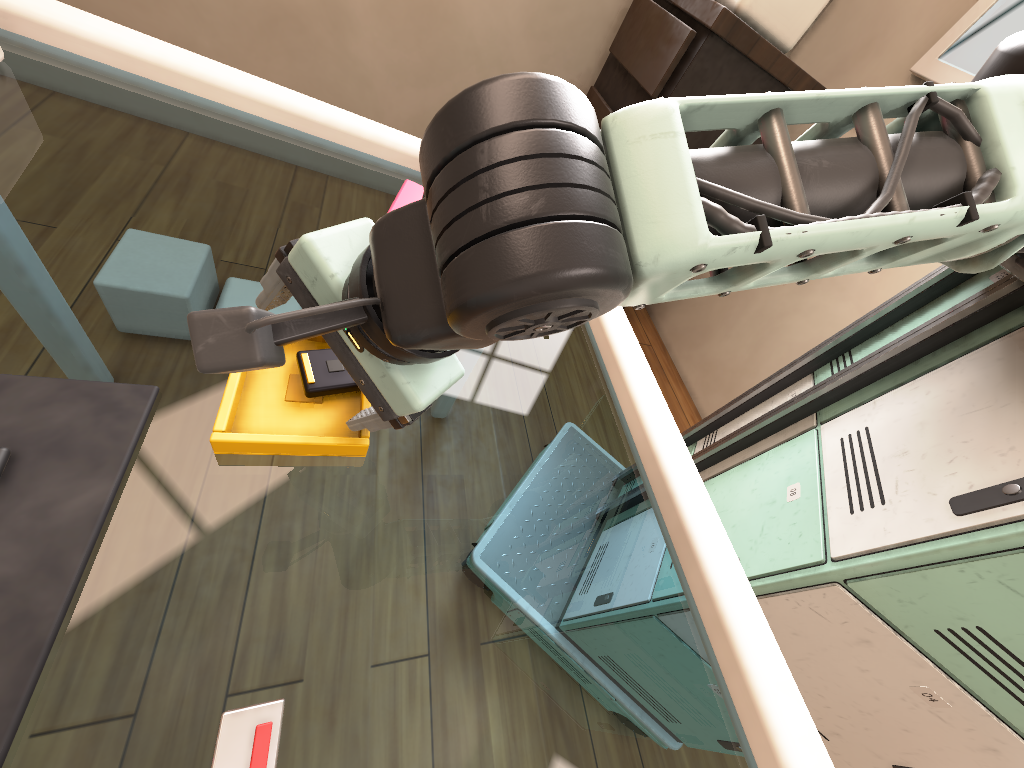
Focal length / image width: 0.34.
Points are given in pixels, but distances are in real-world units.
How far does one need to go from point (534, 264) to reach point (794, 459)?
2.201 feet

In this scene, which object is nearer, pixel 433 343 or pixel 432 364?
pixel 433 343

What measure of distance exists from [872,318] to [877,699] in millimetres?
558

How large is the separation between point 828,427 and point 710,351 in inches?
55.66

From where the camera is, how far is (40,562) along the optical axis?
0.217 meters

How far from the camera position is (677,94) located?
3.927 ft

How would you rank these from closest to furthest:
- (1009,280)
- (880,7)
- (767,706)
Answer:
1. (767,706)
2. (1009,280)
3. (880,7)

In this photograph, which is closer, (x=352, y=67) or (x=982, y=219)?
(x=982, y=219)

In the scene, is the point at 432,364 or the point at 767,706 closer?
the point at 432,364

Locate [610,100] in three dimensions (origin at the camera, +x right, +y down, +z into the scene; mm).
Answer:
(389, -1118, 1488)

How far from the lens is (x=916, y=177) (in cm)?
15.5

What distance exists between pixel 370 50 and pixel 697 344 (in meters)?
1.913

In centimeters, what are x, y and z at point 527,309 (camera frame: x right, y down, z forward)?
(0.5, -2.5, 12.6)

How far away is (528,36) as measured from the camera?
1479mm

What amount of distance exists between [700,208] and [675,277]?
0.080 feet

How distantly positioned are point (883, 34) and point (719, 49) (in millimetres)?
841

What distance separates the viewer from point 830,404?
24.26 inches

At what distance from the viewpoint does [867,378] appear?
1.875ft

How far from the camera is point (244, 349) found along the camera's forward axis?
0.469ft

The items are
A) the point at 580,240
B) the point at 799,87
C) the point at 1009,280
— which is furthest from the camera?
the point at 799,87

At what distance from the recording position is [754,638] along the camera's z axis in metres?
0.357

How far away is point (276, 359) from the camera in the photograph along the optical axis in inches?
6.15

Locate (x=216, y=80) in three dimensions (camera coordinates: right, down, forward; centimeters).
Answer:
(-41.0, -42.2, 52.4)
